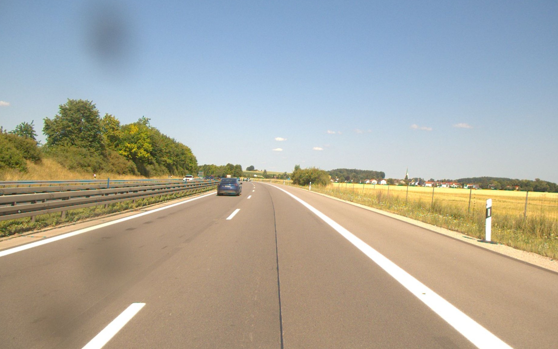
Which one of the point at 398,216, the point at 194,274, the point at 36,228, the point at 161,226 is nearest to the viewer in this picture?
the point at 194,274

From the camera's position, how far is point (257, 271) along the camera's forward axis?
8.00 metres

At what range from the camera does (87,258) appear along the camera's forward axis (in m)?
9.21

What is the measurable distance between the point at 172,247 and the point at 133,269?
96.9 inches

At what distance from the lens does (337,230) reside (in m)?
14.0

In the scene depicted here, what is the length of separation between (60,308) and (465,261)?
682 centimetres

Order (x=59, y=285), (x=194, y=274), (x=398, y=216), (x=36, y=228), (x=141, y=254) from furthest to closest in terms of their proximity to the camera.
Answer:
1. (x=398, y=216)
2. (x=36, y=228)
3. (x=141, y=254)
4. (x=194, y=274)
5. (x=59, y=285)

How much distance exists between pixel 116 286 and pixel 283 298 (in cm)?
244

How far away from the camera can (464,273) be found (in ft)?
25.8

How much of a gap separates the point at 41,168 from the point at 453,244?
5532cm

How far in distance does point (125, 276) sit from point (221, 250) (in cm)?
288

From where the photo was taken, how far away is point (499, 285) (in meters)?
7.02

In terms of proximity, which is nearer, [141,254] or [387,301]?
[387,301]

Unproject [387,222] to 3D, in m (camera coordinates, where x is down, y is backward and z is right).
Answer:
(1.60, -17.16, 3.82)

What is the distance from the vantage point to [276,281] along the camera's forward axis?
7.16 meters

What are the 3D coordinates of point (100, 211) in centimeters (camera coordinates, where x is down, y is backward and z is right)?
(132, -1854, -673)

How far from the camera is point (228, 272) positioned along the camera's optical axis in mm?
7854

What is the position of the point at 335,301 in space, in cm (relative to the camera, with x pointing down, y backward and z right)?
(150, -602, 70)

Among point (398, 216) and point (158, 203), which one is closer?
point (398, 216)

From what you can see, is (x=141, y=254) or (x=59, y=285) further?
(x=141, y=254)

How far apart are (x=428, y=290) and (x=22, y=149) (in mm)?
57147

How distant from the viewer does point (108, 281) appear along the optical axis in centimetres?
718

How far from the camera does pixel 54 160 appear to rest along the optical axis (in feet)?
208
